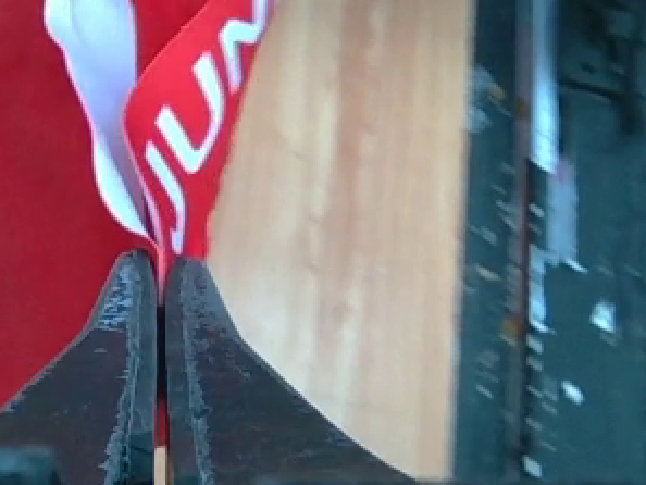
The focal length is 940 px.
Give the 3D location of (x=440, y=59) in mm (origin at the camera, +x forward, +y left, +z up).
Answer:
(528, -62, 101)

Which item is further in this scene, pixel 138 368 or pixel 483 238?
pixel 483 238

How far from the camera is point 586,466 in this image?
474mm

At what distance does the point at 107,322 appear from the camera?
0.109 m

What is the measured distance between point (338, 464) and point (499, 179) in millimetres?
453

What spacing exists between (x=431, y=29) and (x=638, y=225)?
150 mm

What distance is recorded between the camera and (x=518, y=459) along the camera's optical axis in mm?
472

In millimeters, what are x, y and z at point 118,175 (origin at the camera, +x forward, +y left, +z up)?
(162, 36, 12)

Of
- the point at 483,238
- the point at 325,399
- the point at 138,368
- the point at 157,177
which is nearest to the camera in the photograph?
the point at 138,368

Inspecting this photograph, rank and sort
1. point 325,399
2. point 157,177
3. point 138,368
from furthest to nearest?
point 325,399
point 157,177
point 138,368

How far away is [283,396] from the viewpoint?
93 millimetres

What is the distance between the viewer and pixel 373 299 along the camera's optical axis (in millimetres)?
472

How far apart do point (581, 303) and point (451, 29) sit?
0.536 ft

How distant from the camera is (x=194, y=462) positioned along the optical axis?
0.246 ft

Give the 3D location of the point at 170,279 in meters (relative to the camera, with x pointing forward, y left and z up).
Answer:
(0.129, 0.021, -0.005)

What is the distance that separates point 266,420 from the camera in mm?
86

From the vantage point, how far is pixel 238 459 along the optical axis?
76 millimetres

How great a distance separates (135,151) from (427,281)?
0.335 m

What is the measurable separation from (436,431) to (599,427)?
82 mm

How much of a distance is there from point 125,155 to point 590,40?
437 millimetres

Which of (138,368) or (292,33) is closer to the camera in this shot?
(138,368)

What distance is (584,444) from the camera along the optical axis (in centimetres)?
47.8
